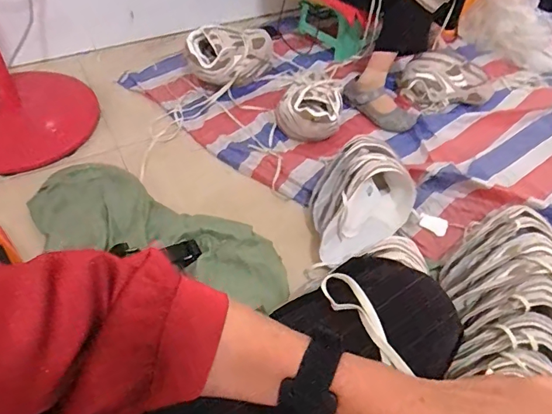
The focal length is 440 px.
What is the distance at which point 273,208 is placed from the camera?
1.09 metres

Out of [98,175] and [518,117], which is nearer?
[98,175]

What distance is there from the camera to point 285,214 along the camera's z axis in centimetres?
108.5

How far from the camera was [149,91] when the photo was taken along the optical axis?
1481 mm

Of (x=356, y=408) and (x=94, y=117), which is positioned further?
(x=94, y=117)

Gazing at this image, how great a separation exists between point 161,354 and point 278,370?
7.4 cm

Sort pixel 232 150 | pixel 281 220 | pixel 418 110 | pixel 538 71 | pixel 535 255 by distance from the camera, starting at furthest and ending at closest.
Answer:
pixel 538 71 > pixel 418 110 > pixel 232 150 > pixel 281 220 > pixel 535 255

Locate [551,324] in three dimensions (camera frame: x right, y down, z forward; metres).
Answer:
(0.481, 0.205, 0.766)

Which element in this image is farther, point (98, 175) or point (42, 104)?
point (42, 104)

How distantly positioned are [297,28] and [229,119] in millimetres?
583

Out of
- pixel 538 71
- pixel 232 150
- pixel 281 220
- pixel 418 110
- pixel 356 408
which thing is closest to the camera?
pixel 356 408

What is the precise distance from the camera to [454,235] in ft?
3.48

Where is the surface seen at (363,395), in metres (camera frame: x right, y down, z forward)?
(0.052, 0.112, 0.259)

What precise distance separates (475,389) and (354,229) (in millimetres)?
770

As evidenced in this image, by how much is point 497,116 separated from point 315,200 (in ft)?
2.42

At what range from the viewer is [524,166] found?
1.25 metres

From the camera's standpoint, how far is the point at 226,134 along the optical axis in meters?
1.27

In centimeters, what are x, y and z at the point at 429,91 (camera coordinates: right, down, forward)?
(46.1, -34.7, 132.8)

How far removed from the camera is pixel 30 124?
4.436 feet

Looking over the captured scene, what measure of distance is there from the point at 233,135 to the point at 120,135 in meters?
0.34

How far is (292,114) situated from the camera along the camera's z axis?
1169mm

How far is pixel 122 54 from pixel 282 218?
1016 millimetres

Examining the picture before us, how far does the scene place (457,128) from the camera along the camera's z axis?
1.32 m
